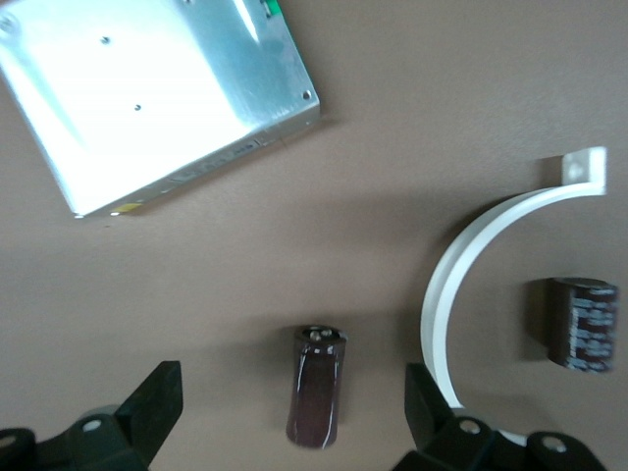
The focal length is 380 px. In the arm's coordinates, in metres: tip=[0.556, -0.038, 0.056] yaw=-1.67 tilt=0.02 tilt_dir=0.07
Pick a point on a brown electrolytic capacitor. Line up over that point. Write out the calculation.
Brown electrolytic capacitor: pixel (319, 343)
Spot straight below the gripper: (298, 350)
Error right in the picture ~ 0.012 m
Error up in the picture ~ 0.004 m
Picture right, in the arm's axes = (cos(yaw), sin(yaw)) = (cos(-1.67), sin(-1.67)) = (-0.099, -0.995)
Picture up, in the arm's axes = (-sin(yaw), cos(yaw)) = (0.995, -0.099)
Move = error right * picture right + error up * picture up = 0.012 * (-0.099, -0.995) + 0.004 * (0.995, -0.099) = (0.003, -0.012) m
Target = tip + move = (0.556, -0.038) + (0.003, -0.012) = (0.559, -0.050) m
Distance to move = sqrt(0.003**2 + (-0.012)**2) = 0.012 m
Lined up to begin with (within 0.02 m)? 0.012 < 0.02, so yes
